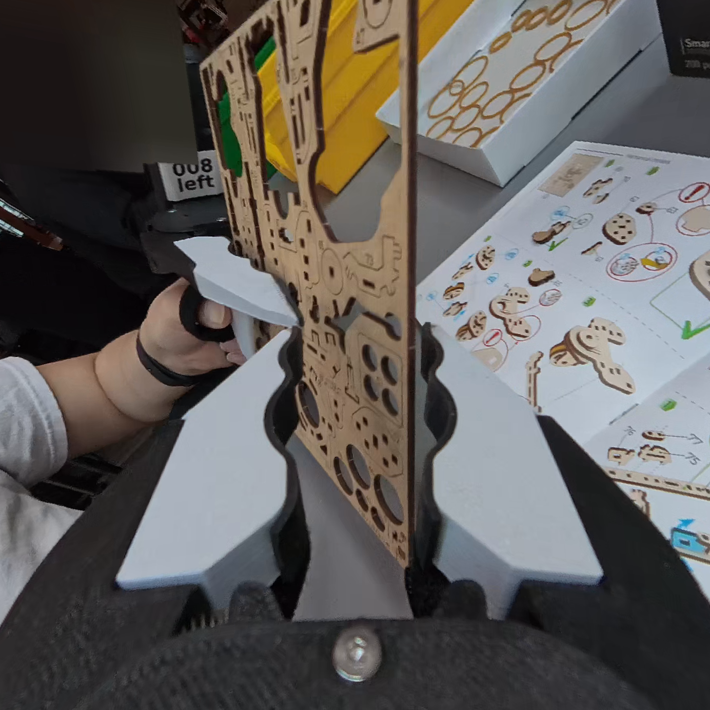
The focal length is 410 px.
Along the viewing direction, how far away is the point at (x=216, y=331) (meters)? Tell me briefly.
Along the camera's viewing axis, the point at (x=216, y=331) is 0.234 metres out.

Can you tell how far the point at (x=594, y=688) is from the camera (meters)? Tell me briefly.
The point at (x=594, y=688) appears at a camera distance of 0.045 metres.

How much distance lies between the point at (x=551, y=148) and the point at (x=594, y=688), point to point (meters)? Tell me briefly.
Taking depth into account, the point at (x=551, y=148) and the point at (x=594, y=688) are 0.294 metres apart.

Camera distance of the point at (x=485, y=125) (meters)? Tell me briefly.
The camera sees the point at (x=485, y=125) at a depth of 0.325 metres.

